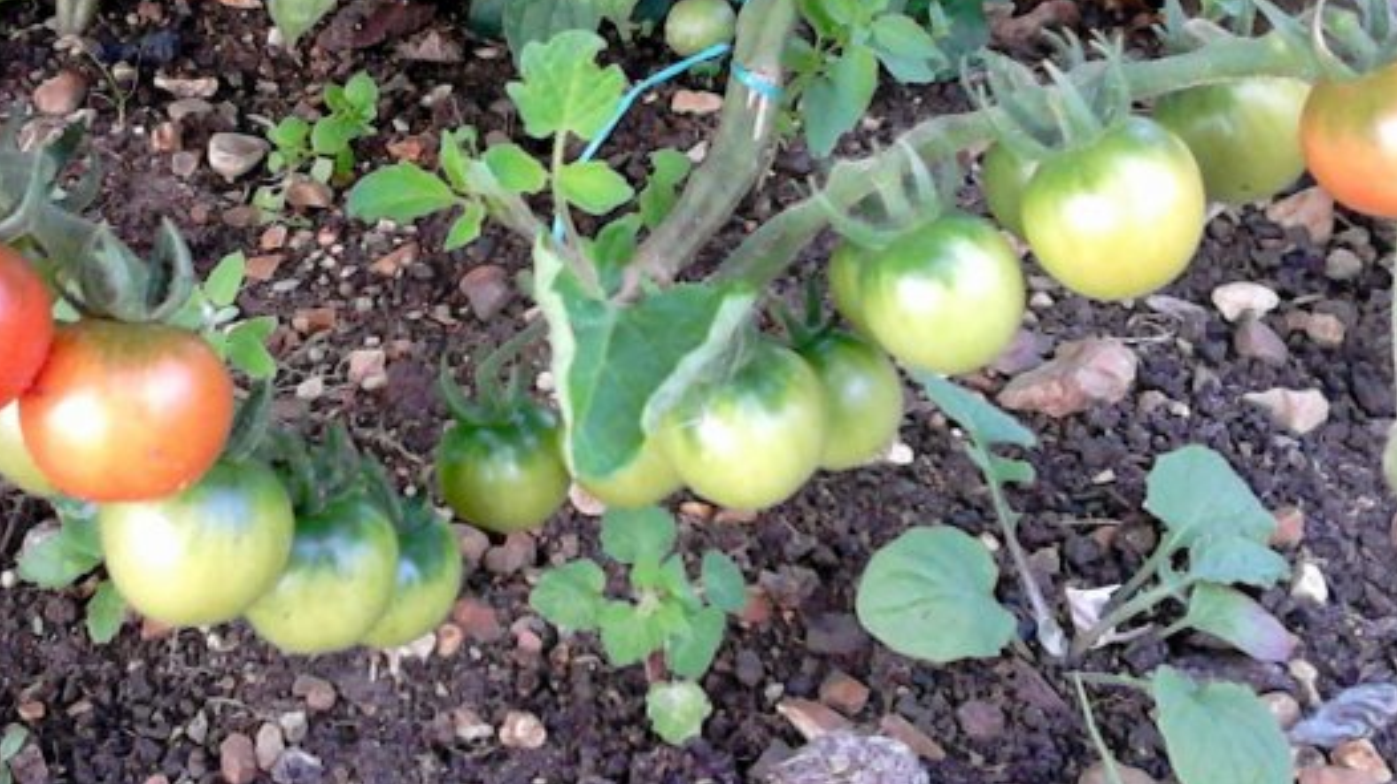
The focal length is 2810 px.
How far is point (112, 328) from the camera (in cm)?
43.1
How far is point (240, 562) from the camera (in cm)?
45.7
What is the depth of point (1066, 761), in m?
0.591
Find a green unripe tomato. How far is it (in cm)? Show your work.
Location: (933, 293)
Endpoints: (827, 285), (1023, 301)
Size in pixels = sqrt((1023 - 827)^2 + (301 - 285)^2) = 197 px
True size: about 3.2 cm
Distance = focal length * true size / size in pixels = 2810 * 3.2 / 197 = 45.6 cm
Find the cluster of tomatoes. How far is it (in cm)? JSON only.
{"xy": [94, 421], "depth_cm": 42.3}
